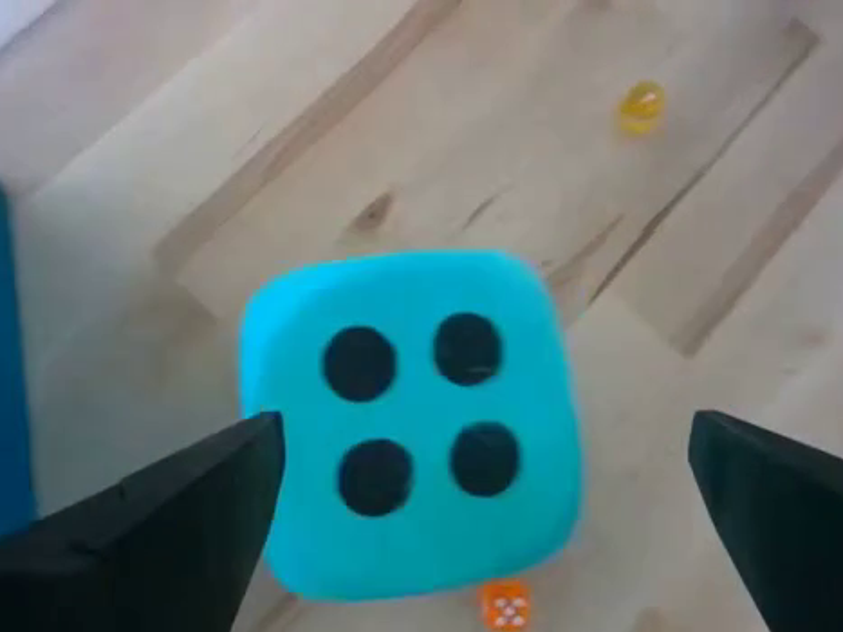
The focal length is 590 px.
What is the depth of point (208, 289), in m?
0.210
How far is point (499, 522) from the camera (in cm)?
13.2
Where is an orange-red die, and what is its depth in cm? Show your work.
Location: (502, 594)
Endpoints: (482, 606), (529, 606)
Size in the image = 529 - 482 = 47 px
Real size ≈ 1.6 cm
Distance from the camera = focal length · real size / size in the image = 590 · 1.6 / 47 = 20.1 cm
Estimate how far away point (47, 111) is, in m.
0.212
